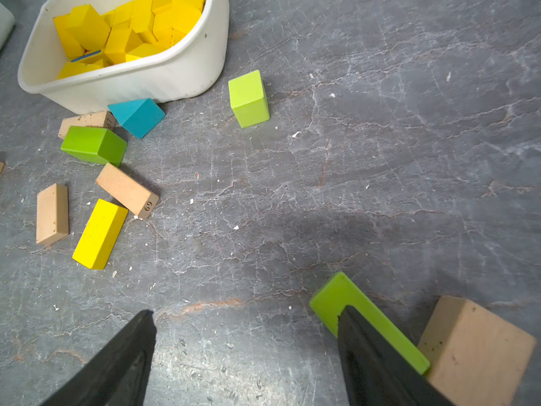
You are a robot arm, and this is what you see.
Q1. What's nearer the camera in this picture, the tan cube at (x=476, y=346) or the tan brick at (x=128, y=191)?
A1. The tan cube.

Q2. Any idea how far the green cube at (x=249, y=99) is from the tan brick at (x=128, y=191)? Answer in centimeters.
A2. 14.4 cm.

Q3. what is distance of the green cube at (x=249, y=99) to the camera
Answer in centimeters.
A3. 19.8 cm.

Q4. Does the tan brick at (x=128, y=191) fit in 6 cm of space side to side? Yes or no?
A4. Yes.

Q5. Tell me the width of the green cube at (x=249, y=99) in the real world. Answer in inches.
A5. 1.2 in.

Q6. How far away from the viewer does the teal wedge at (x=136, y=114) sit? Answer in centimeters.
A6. 24.2 cm.

